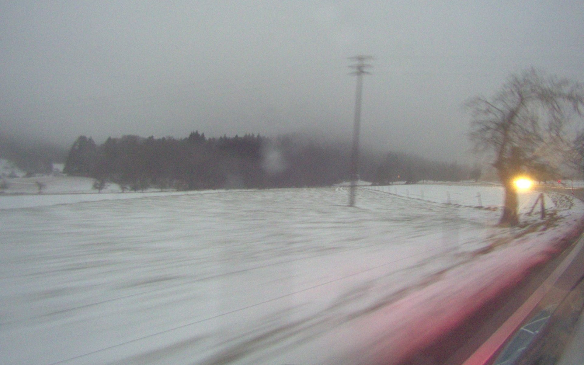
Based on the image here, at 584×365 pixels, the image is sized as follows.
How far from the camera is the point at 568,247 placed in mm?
7696

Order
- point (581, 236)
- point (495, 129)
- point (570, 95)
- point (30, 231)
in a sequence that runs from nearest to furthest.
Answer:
1. point (581, 236)
2. point (30, 231)
3. point (570, 95)
4. point (495, 129)

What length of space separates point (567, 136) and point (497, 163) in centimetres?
353

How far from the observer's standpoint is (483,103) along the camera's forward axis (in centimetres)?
1632

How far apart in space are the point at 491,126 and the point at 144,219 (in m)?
20.8

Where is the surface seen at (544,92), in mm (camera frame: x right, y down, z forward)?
(12533, -4042, 14740)

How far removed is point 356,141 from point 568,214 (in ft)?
47.5

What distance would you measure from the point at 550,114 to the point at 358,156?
46.9 ft

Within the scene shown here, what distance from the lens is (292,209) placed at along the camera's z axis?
74.9 ft

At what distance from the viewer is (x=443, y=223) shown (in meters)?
13.3

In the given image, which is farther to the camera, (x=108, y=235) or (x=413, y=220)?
(x=413, y=220)

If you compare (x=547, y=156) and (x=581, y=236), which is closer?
(x=581, y=236)

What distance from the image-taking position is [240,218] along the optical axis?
637 inches

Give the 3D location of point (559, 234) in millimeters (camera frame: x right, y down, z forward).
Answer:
(8539, 1660, 9492)

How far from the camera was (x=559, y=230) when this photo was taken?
10.3 m

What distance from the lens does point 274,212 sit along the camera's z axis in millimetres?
19769

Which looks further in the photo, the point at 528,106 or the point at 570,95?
the point at 528,106

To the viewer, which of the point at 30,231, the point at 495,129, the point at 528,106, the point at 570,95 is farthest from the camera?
the point at 495,129

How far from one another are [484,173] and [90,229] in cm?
1965

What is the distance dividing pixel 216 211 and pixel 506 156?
17770mm

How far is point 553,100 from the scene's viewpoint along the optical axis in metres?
15.4

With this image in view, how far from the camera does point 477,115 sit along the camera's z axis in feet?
55.6

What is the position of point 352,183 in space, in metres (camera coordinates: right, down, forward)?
(5.61, 0.36, 26.35)
